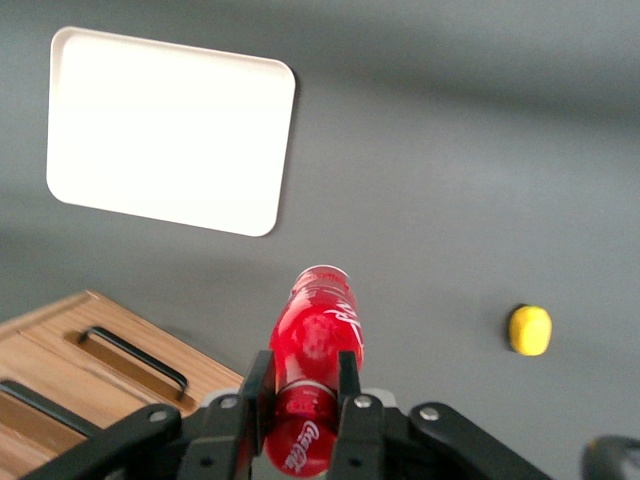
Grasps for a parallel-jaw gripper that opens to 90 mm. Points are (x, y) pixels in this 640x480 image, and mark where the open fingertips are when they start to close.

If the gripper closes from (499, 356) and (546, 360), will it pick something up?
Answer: No

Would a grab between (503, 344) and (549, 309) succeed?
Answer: Yes

